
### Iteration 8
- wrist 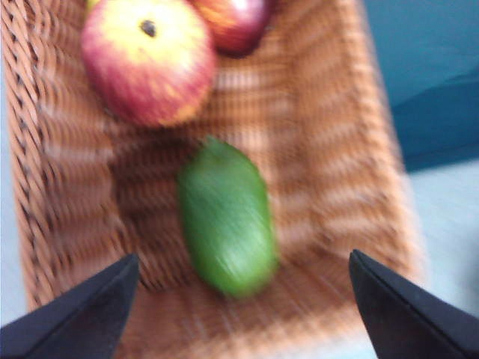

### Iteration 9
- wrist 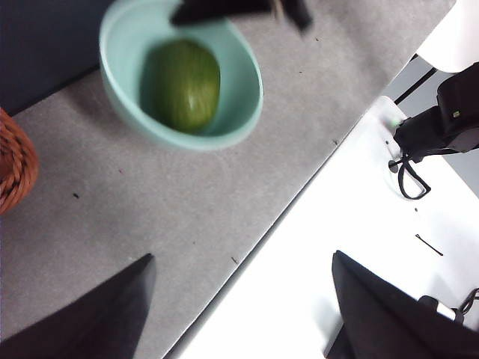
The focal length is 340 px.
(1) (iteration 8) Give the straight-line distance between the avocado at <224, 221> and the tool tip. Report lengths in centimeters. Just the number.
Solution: 5.0
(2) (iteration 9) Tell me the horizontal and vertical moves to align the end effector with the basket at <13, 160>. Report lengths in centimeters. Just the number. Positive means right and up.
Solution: -15.8, +0.2
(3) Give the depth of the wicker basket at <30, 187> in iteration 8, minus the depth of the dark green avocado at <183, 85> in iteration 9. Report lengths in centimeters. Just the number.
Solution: -11.3
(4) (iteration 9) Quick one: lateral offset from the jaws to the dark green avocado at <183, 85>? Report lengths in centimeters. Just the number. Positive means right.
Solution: -5.0
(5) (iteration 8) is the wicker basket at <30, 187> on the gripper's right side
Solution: Nope.
